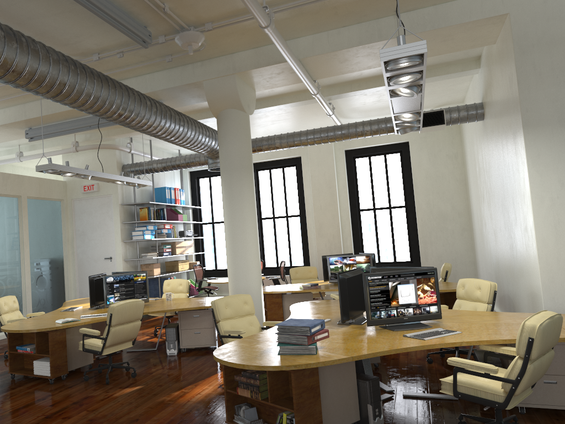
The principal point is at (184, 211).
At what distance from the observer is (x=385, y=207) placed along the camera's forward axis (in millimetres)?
12940

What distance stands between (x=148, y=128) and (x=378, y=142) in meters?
8.13

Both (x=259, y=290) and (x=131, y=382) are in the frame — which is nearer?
(x=131, y=382)

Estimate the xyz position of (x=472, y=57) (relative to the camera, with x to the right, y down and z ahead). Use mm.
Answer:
(4723, -2540, 8030)

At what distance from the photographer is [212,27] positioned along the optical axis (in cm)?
615

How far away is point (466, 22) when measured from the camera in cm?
594

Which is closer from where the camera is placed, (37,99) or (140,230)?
(37,99)

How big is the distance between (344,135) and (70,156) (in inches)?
265

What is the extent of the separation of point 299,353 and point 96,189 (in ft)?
28.7

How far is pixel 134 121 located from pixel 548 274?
521cm

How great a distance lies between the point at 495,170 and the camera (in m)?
7.67

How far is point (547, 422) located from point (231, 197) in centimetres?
451

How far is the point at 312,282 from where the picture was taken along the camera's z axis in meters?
10.0

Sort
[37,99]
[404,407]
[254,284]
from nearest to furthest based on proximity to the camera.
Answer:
[404,407]
[254,284]
[37,99]

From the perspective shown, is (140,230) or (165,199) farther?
(165,199)

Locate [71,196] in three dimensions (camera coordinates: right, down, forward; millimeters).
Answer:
(-2866, -398, 12377)

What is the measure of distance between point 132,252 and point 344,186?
588 centimetres

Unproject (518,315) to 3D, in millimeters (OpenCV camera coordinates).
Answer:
(3408, 1057, 4998)

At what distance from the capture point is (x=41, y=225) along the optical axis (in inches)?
456

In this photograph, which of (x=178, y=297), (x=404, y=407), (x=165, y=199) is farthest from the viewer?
(x=165, y=199)

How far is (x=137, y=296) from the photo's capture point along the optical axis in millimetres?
7955

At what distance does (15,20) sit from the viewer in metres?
5.75

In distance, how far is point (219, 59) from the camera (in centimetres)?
728
